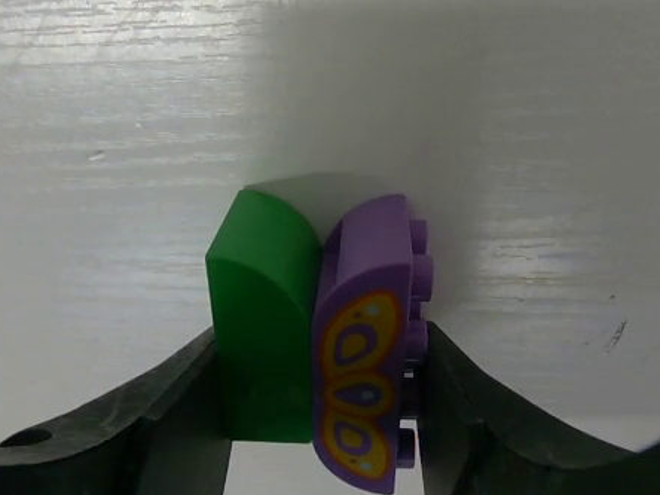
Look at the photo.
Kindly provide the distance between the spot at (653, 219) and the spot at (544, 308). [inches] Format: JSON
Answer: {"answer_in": 1.3}
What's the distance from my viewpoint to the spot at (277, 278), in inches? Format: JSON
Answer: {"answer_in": 4.4}
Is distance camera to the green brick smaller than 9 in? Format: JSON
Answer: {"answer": true}
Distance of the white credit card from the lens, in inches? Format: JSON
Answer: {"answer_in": null}
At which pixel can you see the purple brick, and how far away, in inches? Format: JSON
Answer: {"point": [367, 351], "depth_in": 4.5}
